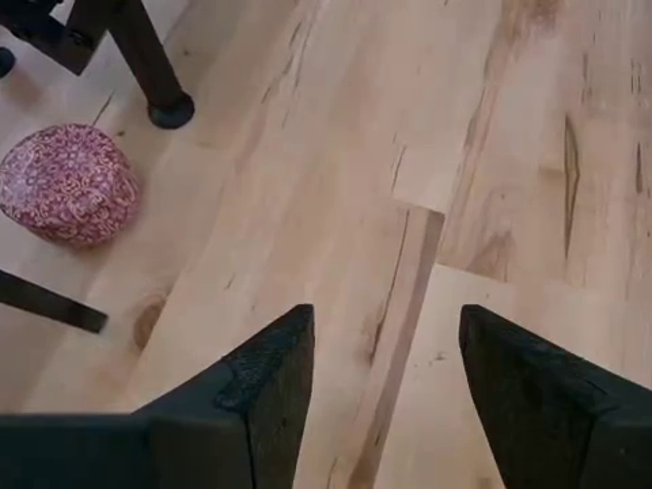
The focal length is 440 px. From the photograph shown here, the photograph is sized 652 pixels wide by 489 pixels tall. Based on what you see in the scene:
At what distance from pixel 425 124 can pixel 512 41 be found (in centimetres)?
9.5

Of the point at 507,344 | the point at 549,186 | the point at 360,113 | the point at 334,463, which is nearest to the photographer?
the point at 507,344

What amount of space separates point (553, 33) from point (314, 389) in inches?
11.24

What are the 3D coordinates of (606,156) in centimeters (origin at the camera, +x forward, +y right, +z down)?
(25.7, 17.1, -5.3)

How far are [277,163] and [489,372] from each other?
0.21m

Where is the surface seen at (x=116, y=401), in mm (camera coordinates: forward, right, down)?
(222, -104, 78)

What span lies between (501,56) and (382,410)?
24.2 cm

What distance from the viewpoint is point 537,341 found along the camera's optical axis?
3.22 inches

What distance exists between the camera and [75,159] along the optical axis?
23.2 cm

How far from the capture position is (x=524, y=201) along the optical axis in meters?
0.25

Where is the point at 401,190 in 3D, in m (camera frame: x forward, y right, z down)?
(0.257, 0.045, -0.031)

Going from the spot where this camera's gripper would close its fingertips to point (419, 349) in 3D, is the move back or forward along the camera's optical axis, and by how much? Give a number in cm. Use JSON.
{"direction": "forward", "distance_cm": 11.3}

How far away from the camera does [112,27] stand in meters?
0.23

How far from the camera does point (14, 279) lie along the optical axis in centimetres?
17.2

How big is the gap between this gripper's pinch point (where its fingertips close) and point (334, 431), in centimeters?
12.3

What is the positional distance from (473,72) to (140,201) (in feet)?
0.74

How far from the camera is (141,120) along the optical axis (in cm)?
28.9

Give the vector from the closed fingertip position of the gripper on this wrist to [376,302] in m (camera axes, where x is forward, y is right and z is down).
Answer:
(0.124, 0.011, 0.010)

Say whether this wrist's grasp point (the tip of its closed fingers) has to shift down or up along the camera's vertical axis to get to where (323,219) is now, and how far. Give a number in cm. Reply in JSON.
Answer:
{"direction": "up", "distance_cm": 3.5}

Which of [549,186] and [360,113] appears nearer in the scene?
[549,186]

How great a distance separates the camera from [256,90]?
29.3cm

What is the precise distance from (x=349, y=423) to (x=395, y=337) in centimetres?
4.8

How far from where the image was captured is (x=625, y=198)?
0.25 metres

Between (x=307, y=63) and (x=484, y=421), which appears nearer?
(x=484, y=421)

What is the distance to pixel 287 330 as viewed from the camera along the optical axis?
0.09 meters

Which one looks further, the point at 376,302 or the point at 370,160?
the point at 370,160

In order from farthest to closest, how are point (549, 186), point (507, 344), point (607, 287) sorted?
point (549, 186) → point (607, 287) → point (507, 344)
